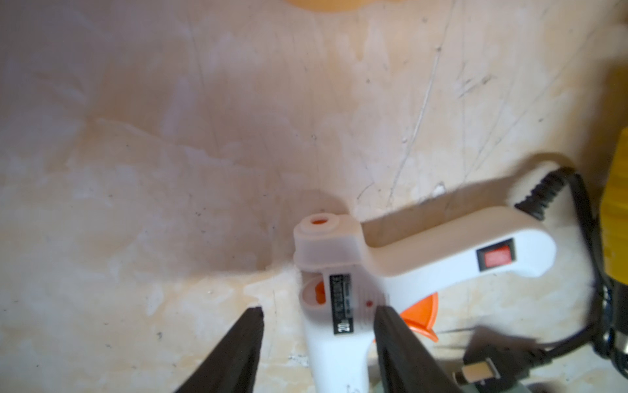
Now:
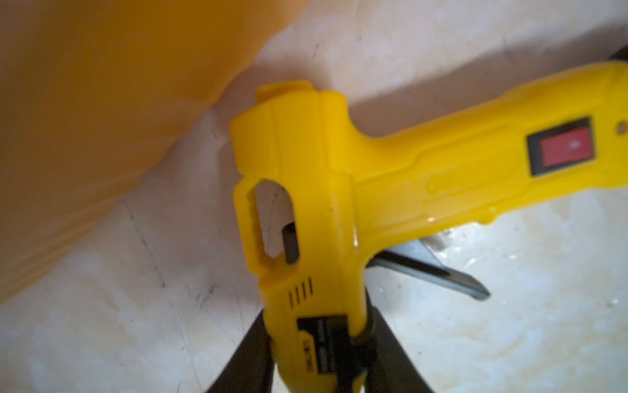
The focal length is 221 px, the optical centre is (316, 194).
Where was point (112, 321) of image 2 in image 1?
[346, 59]
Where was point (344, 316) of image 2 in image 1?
moved
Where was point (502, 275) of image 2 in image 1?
out of view
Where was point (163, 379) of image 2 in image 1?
[354, 168]
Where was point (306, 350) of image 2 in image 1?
moved
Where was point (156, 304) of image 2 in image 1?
[420, 59]
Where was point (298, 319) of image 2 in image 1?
moved
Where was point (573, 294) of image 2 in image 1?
out of view
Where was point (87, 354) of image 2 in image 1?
[276, 96]
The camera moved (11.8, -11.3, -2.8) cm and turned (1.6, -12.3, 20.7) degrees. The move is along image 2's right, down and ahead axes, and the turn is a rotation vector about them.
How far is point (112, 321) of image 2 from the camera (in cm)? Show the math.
Match in image 1: (346, 59)
Lens distortion: small, but non-square pixels can throw off triangulation
Depth ~ 11.4 cm
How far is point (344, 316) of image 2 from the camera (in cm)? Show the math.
Match in image 1: it moved, so can't triangulate
Depth ~ 6.0 cm
